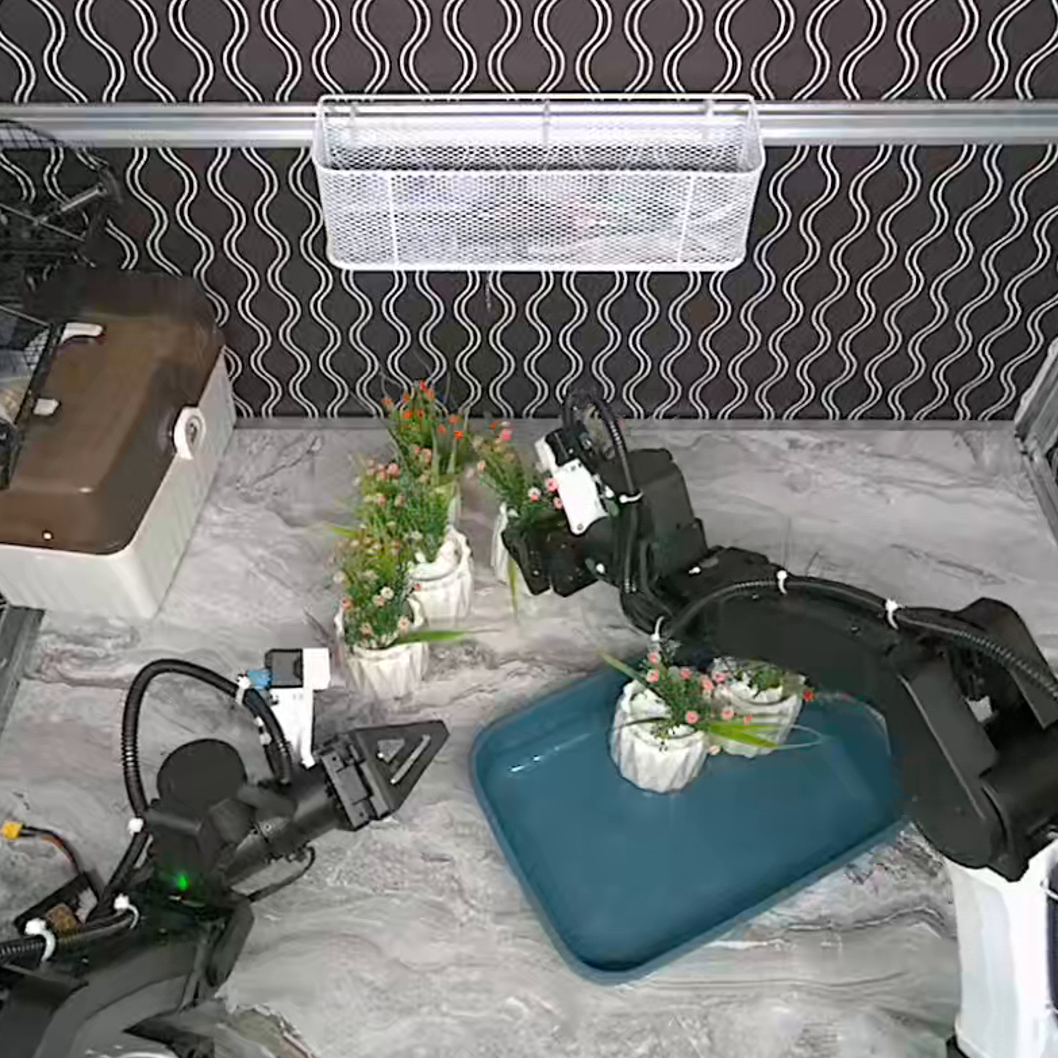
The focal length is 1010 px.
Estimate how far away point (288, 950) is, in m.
0.850
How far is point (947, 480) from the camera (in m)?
1.178
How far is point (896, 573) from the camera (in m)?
1.090
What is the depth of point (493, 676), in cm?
100.6
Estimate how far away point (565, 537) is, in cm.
88.2
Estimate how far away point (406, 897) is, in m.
0.875
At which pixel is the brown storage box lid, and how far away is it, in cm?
(146, 343), 101.1 cm
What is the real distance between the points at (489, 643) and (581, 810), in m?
0.195
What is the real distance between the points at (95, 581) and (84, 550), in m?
0.048
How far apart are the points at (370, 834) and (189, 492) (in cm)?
41.9
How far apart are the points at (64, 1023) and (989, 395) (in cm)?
117.8
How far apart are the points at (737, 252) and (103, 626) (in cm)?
73.6
